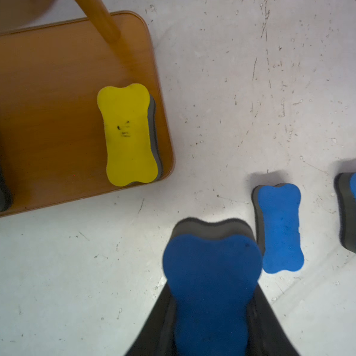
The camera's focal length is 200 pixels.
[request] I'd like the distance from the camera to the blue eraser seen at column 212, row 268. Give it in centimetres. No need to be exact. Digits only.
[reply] 7
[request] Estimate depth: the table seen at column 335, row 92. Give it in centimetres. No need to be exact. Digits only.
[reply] 17
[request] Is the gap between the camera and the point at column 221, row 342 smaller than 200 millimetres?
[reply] yes
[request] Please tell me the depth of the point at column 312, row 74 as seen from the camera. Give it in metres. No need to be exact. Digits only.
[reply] 0.17
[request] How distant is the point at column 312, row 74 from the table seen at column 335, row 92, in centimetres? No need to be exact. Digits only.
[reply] 3
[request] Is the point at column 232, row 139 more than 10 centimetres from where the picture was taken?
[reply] yes
